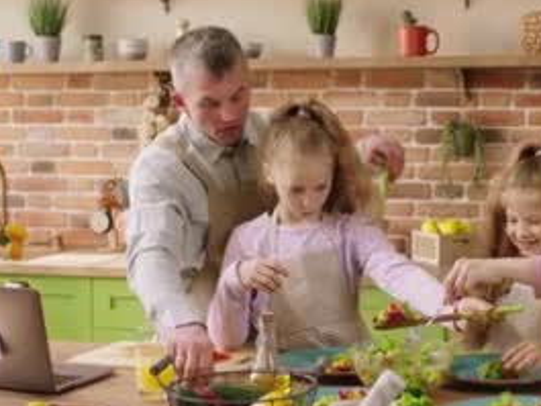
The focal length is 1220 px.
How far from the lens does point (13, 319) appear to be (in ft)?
7.69

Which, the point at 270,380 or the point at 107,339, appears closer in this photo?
the point at 270,380

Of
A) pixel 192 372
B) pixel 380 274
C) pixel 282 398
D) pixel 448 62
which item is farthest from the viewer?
pixel 448 62

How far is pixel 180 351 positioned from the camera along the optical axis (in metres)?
2.30

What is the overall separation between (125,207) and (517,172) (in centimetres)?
251

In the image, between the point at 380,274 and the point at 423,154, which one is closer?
the point at 380,274

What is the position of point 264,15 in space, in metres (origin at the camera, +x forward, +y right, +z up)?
(4.92, -0.02, 0.75)

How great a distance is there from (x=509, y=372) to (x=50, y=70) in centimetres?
314

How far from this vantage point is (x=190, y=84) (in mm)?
2780

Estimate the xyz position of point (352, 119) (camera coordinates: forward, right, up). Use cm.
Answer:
(482, 32, 33)

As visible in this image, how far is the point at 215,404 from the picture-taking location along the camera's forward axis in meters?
1.88

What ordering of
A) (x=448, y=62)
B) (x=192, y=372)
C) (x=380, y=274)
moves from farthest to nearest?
(x=448, y=62) > (x=380, y=274) > (x=192, y=372)

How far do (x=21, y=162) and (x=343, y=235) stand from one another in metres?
2.77

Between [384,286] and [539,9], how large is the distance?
86.2 inches

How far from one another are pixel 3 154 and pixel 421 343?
3.49m

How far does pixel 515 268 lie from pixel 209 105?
2.78 ft

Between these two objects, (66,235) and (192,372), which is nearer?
(192,372)

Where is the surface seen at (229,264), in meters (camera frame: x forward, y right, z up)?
(2.80, -0.09, -0.14)

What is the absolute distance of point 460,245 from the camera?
402 cm

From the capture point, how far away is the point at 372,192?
286cm

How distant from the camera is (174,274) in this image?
265 cm

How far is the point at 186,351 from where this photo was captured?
2.29 meters

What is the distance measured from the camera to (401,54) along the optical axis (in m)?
4.58
